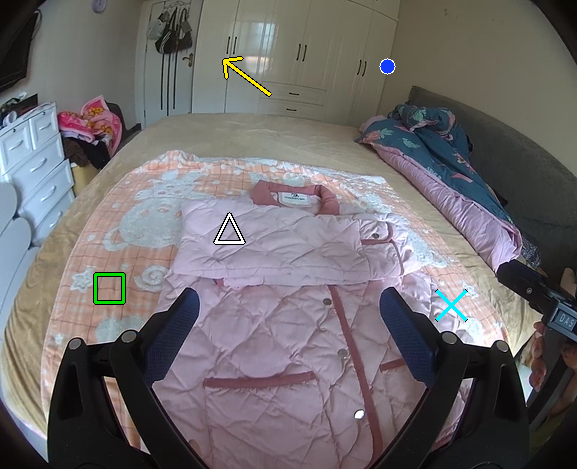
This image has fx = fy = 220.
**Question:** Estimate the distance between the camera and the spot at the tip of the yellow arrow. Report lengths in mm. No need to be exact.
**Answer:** The spot at the tip of the yellow arrow sits about 1832 mm away.

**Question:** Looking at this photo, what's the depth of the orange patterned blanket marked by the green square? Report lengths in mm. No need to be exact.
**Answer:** It's about 294 mm away.

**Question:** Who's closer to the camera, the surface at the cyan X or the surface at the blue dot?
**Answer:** Going with the surface at the cyan X.

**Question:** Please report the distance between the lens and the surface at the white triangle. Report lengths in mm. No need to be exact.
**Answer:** Depth: 393 mm.

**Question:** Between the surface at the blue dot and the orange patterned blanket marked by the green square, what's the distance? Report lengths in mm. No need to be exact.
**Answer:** Estimated: 3328 mm.

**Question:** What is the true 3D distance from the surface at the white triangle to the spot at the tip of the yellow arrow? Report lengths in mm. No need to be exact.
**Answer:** I'd say 2421 mm.

